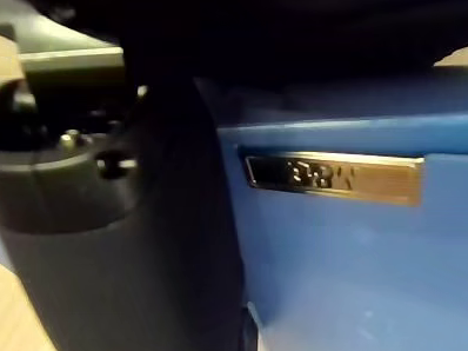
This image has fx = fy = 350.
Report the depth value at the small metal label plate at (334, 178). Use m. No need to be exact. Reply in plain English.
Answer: In camera coordinates, the small metal label plate at (334, 178) has a depth of 0.06 m.
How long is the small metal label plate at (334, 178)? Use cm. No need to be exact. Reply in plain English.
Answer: The estimated length of the small metal label plate at (334, 178) is 3 cm.
